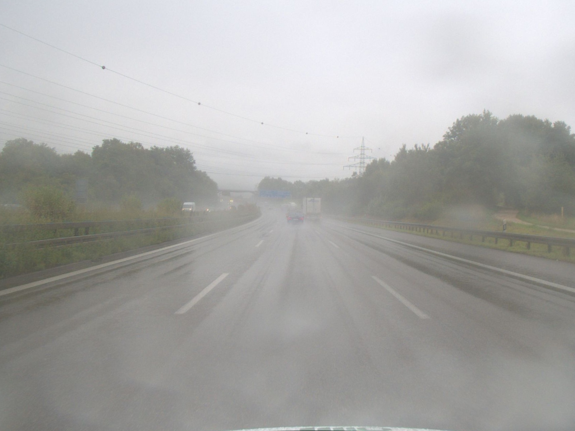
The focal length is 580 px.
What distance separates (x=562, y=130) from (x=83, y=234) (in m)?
73.2

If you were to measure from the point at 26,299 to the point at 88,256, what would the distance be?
388 cm

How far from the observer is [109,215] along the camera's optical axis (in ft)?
79.5

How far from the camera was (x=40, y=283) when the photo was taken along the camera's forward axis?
1254 cm

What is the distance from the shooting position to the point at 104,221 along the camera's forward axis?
2088cm

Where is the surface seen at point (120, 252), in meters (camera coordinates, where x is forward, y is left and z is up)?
(21.15, 5.97, -1.26)

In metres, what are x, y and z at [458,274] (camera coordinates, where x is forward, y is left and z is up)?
(36.81, -10.98, -3.63)

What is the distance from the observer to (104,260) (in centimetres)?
1877

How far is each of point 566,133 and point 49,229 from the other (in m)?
75.8

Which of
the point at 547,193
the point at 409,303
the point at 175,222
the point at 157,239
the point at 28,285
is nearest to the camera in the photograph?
the point at 409,303

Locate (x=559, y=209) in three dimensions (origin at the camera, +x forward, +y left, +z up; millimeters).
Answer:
(66986, -32101, 619)

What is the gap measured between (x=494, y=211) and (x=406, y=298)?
18.1 meters

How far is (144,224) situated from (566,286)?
18.7 m

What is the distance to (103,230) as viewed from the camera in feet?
68.4

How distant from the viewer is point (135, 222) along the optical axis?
80.4 feet

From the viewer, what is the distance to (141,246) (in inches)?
952

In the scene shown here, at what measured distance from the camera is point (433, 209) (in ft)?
198

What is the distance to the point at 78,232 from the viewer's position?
19123mm

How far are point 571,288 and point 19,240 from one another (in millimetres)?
12904

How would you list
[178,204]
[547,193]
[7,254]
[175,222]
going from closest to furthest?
[7,254], [175,222], [178,204], [547,193]

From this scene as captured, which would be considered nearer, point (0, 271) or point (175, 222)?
point (0, 271)

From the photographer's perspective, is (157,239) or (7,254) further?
(157,239)

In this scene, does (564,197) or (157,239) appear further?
(564,197)
